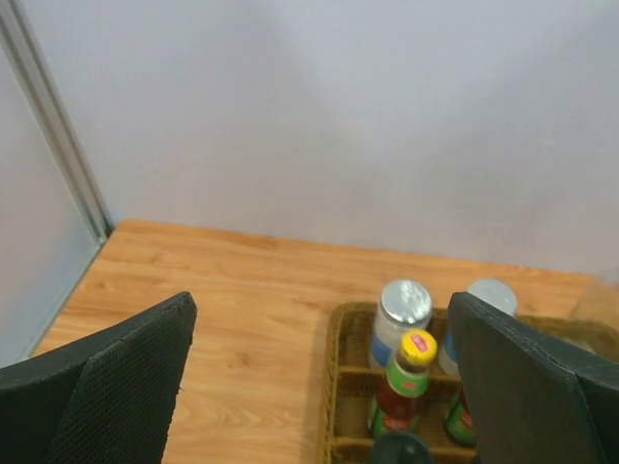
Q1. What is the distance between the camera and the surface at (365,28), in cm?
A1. Approx. 52.0 cm

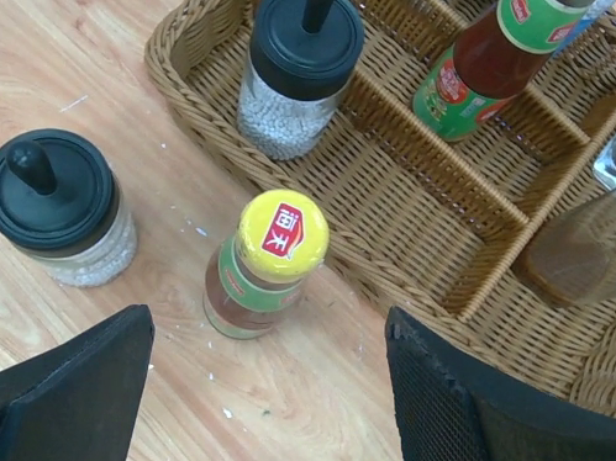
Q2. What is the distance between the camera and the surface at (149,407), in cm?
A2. Approx. 33.6 cm

